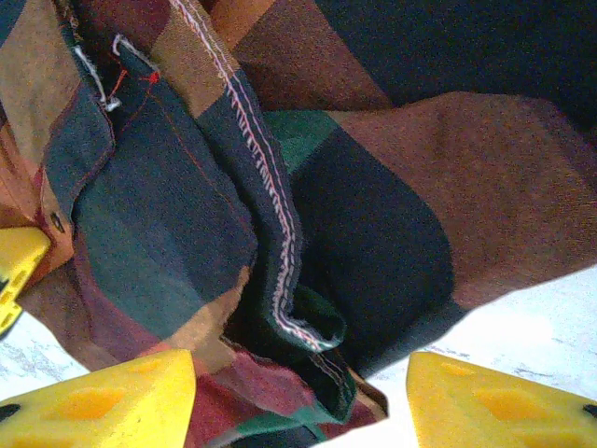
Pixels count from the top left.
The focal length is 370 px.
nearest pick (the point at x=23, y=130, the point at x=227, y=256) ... the point at x=227, y=256
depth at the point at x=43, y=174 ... 181 mm
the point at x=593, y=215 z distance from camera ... 109 mm
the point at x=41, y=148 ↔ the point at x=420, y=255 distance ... 177 mm
